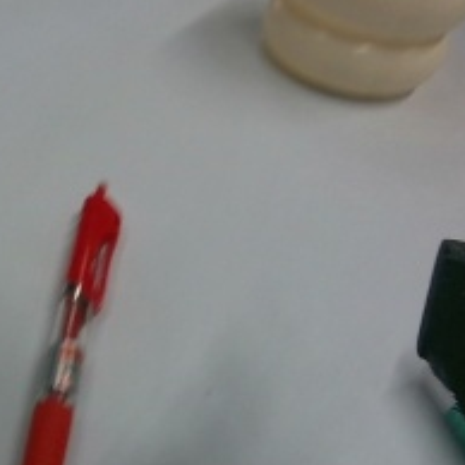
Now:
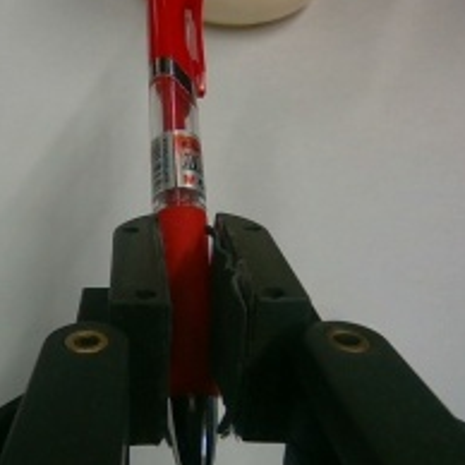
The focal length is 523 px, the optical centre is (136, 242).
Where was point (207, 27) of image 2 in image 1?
[325, 93]
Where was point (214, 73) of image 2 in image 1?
[331, 127]
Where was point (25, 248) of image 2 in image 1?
[156, 229]
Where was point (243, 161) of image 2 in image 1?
[357, 198]
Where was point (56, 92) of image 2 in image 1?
[190, 117]
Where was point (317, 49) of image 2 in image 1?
[423, 125]
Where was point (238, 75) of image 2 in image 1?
[352, 132]
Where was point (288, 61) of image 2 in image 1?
[398, 129]
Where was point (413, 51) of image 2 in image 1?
out of view
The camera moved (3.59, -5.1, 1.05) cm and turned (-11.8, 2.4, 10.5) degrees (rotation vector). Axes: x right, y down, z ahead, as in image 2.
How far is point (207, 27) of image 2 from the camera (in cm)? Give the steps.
In image 1: (325, 93)
Lens distortion: small
Without the rotation = (325, 93) rotated by (11.8, -2.4, -10.5) degrees = (274, -63)
Parallax in y = -63 − 27 = -90 px
Pixels from centre = -63 − 242 = -305 px
Depth = (focal length × move down − pixels from centre × move ahead) / parallax = (523 × (-5.1) − (-305) × 1.05) / (-90) = (-2667.3 − (-320.25)) / (-90) = -2347.05 / (-90) = 26.1 cm
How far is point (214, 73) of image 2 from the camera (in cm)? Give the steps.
In image 1: (331, 127)
Lens distortion: small
Without the rotation = (331, 127) rotated by (11.8, -2.4, -10.5) degrees = (285, -25)
Parallax in y = -25 − 73 = -98 px
Pixels from centre = -25 − 242 = -267 px
Depth = (focal length × move down − pixels from centre × move ahead) / parallax = (523 × (-5.1) − (-267) × 1.05) / (-98) = (-2667.3 − (-280.35)) / (-98) = -2386.95 / (-98) = 24.4 cm
